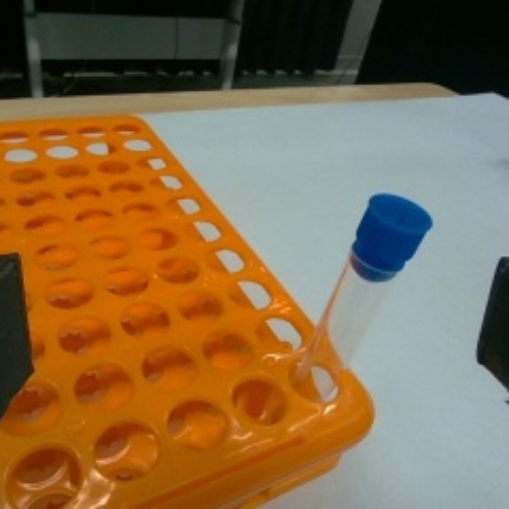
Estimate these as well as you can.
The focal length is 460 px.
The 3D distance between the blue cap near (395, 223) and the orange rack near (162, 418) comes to nine centimetres.
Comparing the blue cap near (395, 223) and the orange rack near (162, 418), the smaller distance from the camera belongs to the blue cap.
